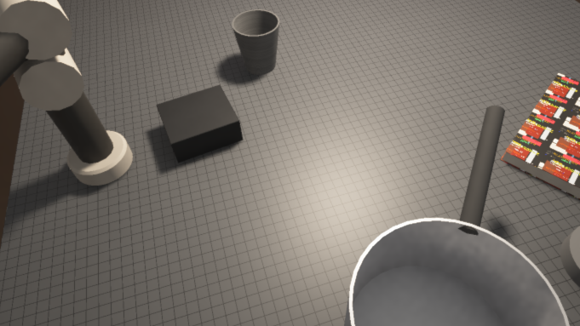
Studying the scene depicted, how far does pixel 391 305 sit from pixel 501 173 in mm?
284

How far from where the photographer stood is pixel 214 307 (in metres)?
0.498

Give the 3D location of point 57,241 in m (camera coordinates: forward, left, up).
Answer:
(0.562, 0.327, -0.110)

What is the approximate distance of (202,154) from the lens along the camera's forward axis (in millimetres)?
652

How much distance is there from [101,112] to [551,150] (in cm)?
75.2

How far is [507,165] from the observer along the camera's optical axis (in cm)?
62.0

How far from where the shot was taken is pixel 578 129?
2.077 ft

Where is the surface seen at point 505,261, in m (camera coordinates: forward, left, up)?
(0.429, -0.232, -0.107)

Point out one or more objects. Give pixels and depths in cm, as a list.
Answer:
- pot (455, 296): 49.2 cm
- cup (257, 46): 71.2 cm
- box (199, 122): 63.2 cm

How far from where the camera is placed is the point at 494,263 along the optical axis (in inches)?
17.48

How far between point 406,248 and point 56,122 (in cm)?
48.3

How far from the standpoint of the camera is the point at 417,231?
0.451 m

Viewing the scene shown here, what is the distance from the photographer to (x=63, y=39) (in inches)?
17.78

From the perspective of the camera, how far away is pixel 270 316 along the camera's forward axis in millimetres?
489

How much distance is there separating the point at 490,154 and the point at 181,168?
44.2cm
